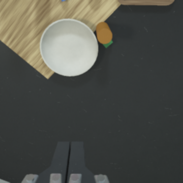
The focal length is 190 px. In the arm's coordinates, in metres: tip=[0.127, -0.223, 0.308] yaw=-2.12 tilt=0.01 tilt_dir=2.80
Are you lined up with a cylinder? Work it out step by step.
Cylinder: at (104, 33)
Where the gripper would land: (83, 39)
Gap right in the image ≈ 0.041 m
Gap up in the image ≈ 0.029 m
Image right, in the arm's axes = (cos(yaw), sin(yaw)) = (cos(-2.12), sin(-2.12)) = (-0.522, -0.853)
Image up, in the arm's axes = (-sin(yaw), cos(yaw)) = (0.853, -0.522)
Move = gap right × image right + gap up × image up = 0.041 × (-0.522, -0.853) + 0.029 × (0.853, -0.522) = (0.003, -0.050) m
Target = tip + move = (0.127, -0.223) + (0.003, -0.050) = (0.130, -0.273) m
Distance to move = √(0.003² + (-0.050)²) = 0.050 m
Lined up (within 0.02 m)? 0.050 ≥ 0.02, so no
